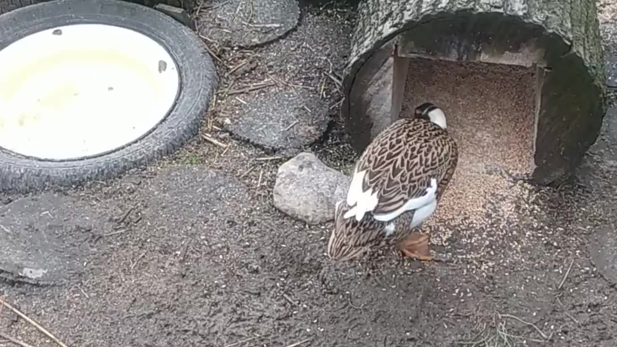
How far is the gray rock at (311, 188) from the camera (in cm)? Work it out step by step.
Endpoints: (278, 168), (340, 200)
True size ≈ 25.9 cm
Size in the image = √((340 - 278)² + (200 - 168)²) = 70 px
Focal length ≈ 860 px
Distance from the camera = focal length × true size / size in the image = 860 × 25.9 / 70 = 318.2 cm
